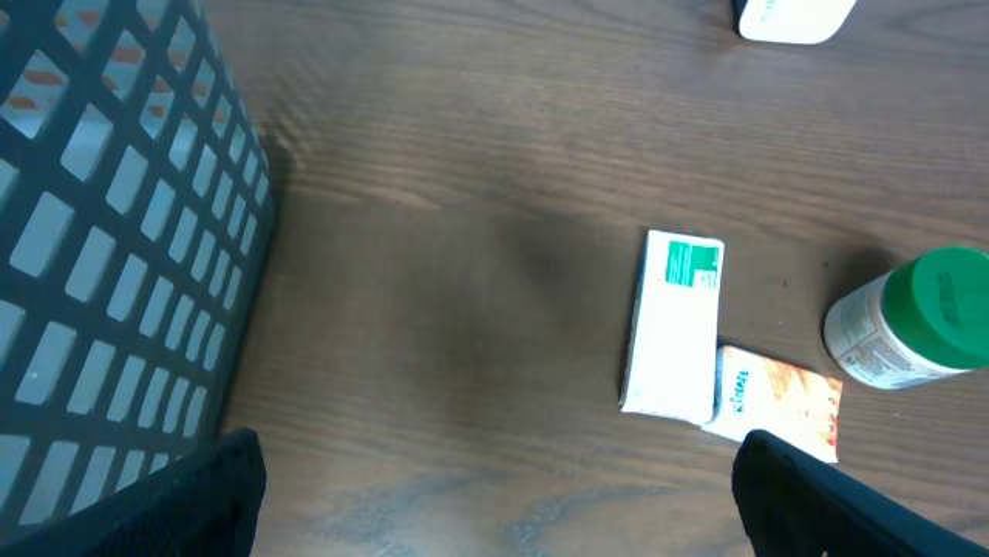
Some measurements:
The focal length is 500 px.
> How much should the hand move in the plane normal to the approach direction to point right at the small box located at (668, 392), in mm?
right by 102 mm; down by 121 mm
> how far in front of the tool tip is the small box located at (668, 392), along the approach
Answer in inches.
6.7 in
